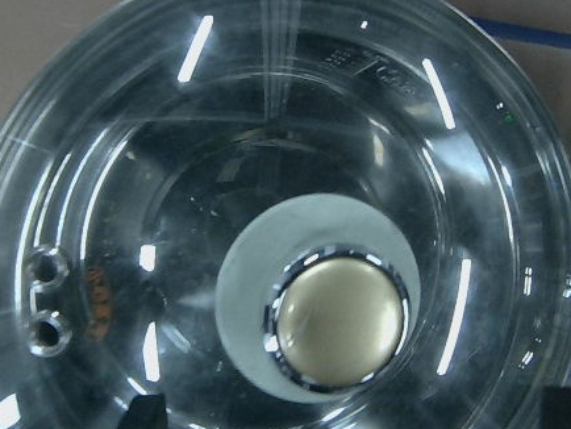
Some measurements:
**How far away from the viewer does point (40, 223) sit?
A. 84mm
B. 236mm
C. 141mm
D. 395mm**
B.

**Judging from the image, how far is point (25, 130) from point (508, 369)?
A. 106mm
B. 25mm
C. 219mm
D. 51mm**
C.

**Using depth, how far is point (567, 134) from point (40, 223)?
A. 329mm
B. 664mm**
A.

**depth from camera for point (567, 134)
A. 397mm
B. 998mm
C. 250mm
D. 629mm**
A.

**Give me the range from the camera to point (508, 369).
A. 267mm
B. 143mm
C. 77mm**
A.

**What's the 3D distance point (41, 417) to point (507, 148)?
A. 215mm
B. 908mm
C. 441mm**
A.

